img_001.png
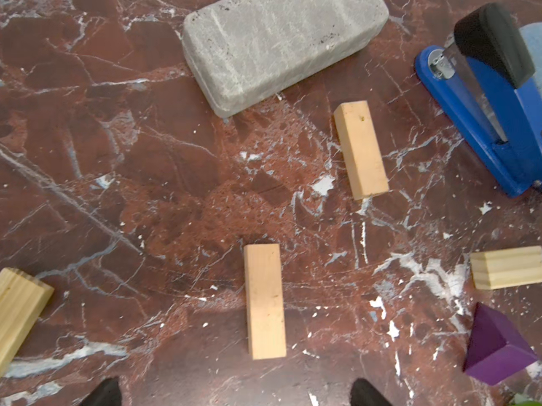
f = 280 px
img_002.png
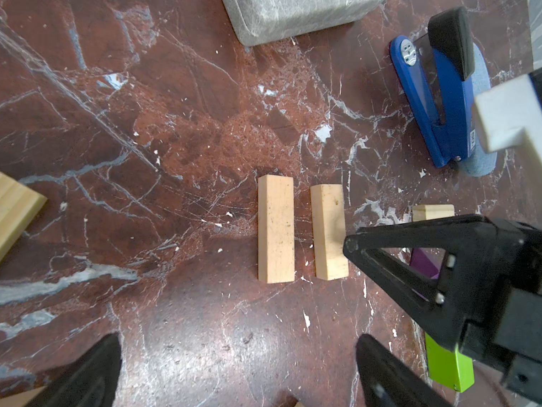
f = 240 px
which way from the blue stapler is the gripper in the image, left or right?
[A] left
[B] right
A
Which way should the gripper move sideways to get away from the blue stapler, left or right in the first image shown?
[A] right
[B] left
B
